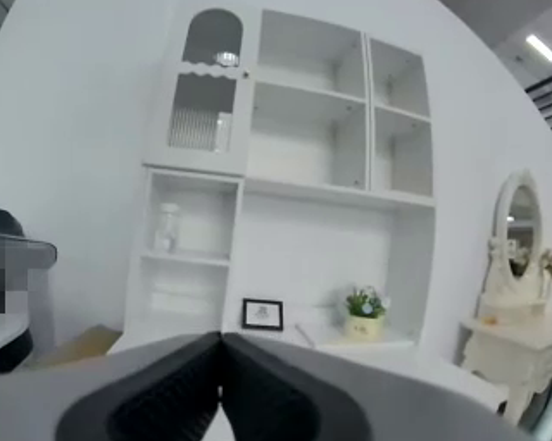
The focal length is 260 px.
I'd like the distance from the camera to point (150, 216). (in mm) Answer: 712 mm
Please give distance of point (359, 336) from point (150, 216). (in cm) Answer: 80.7 cm
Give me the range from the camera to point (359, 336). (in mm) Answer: 882 mm
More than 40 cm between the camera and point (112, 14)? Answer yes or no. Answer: yes
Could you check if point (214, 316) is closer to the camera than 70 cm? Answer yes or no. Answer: no
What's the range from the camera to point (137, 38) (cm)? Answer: 87.9 cm
